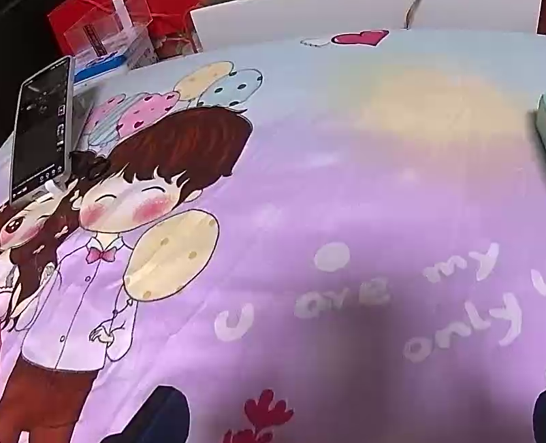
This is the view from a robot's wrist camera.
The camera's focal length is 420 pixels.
Q1. I want to know how far the surface at <463, 102> is from the surface at <97, 98>. [centimetres] Just the number.
A1. 39.2

Q2. Is the surface at <463, 102> less than 60 cm out from the lens? Return a boolean.
A2. true

Q3. Guess how far the surface at <390, 358> is from the lens. [centimetres] Just the number.
A3. 17.8

Q4. Kindly provide the distance between the surface at <390, 358> and the surface at <299, 308>. [centimetres] Just the number.
A4. 5.3

